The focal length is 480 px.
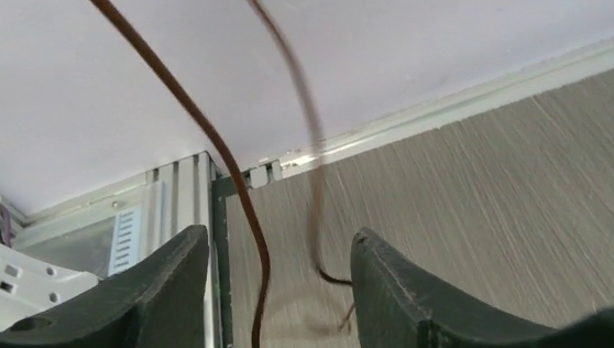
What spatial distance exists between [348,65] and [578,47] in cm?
29.5

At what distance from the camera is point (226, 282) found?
0.491m

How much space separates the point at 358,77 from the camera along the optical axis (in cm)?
59.2

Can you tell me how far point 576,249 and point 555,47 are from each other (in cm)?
31.6

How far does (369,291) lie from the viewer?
0.365 feet

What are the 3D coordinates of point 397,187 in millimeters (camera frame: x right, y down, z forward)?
(94, 14, 502)

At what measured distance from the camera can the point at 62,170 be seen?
612mm

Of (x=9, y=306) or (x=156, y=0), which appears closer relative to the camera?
(x=9, y=306)

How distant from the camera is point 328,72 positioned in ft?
1.899

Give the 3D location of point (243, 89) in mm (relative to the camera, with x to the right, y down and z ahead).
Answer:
(-77, -102, 575)

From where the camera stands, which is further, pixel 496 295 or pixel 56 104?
pixel 56 104

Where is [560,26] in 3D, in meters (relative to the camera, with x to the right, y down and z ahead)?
(0.308, -0.178, 0.590)

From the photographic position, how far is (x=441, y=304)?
85 millimetres

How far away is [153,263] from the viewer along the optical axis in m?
0.107

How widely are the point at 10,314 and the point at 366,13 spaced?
44.1cm

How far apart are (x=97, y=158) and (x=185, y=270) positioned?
0.558m

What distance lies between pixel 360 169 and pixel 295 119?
132 millimetres

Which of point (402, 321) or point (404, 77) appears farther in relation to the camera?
point (404, 77)

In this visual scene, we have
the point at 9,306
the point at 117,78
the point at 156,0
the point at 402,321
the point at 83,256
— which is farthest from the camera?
the point at 83,256

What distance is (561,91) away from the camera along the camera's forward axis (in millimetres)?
520

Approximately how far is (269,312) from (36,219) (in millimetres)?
398

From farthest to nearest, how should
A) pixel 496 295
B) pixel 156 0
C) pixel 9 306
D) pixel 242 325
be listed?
1. pixel 156 0
2. pixel 242 325
3. pixel 496 295
4. pixel 9 306

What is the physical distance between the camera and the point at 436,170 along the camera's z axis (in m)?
0.502
